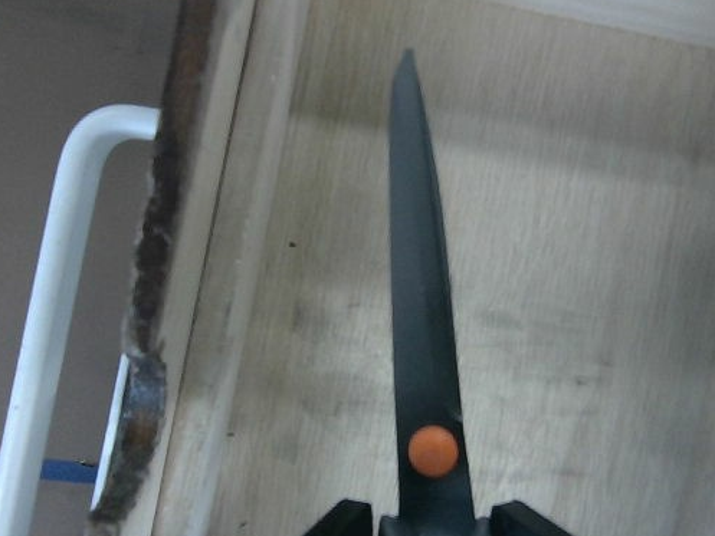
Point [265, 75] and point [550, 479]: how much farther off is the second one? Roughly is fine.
The depth of point [550, 479] exceeds that of point [265, 75] by 35 millimetres.

